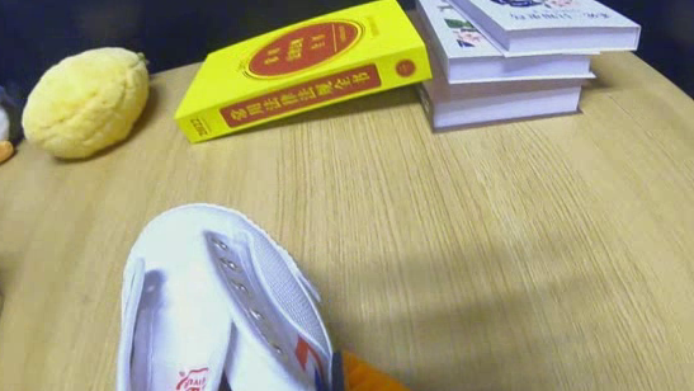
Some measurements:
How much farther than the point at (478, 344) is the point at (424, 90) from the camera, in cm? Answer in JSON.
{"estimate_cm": 15.8}
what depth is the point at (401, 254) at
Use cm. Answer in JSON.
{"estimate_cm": 27.8}
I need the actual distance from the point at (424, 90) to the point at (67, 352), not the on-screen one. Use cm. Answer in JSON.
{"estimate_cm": 40.2}
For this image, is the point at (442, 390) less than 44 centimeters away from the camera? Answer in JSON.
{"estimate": true}
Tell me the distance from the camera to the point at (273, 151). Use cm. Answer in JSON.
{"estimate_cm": 38.6}
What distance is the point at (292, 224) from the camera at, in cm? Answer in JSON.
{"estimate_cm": 31.3}
